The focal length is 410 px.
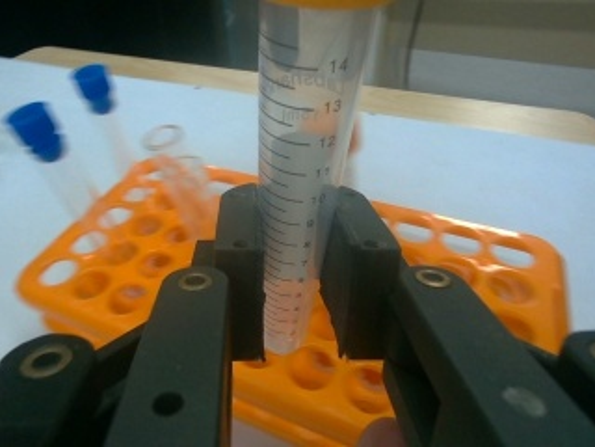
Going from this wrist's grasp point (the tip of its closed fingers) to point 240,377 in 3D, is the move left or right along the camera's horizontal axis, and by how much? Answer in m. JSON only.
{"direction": "left", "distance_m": 0.020}

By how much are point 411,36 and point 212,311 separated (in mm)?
1545

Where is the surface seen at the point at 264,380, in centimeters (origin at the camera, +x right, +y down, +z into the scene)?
(-1.3, 6.0, 15.2)

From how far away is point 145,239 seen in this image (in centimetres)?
20.8

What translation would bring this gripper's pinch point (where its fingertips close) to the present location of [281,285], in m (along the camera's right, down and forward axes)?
(-0.002, 0.008, -0.019)

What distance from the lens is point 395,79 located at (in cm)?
155.2

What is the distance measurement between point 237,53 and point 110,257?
1620 mm

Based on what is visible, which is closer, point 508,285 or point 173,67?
point 508,285

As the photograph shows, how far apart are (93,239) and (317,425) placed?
13.9cm

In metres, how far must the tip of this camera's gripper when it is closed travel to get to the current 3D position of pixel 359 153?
0.254

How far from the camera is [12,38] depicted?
823 mm

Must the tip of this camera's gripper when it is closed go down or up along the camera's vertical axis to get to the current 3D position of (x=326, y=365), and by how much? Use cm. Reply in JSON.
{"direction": "down", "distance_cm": 4.9}

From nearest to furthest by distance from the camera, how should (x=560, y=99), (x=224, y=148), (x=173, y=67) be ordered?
(x=224, y=148), (x=173, y=67), (x=560, y=99)

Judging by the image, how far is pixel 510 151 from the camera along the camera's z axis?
34.6 centimetres

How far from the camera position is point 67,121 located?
40.5 centimetres

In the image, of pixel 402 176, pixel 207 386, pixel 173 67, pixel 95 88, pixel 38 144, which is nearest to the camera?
pixel 207 386

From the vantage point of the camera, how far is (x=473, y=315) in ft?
0.216

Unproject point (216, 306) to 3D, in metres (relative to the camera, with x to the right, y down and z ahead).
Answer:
(-0.013, 0.013, 0.064)

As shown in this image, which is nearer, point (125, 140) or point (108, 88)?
point (108, 88)

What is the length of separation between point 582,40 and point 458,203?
1311 mm

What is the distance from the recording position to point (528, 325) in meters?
0.170

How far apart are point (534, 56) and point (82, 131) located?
1.418m

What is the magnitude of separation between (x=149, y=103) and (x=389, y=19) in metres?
1.243

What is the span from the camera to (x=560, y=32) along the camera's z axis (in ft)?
4.171

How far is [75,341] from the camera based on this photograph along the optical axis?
5.8cm

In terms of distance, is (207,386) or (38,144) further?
(38,144)

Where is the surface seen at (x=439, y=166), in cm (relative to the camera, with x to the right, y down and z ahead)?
(11.2, -4.5, 33.3)
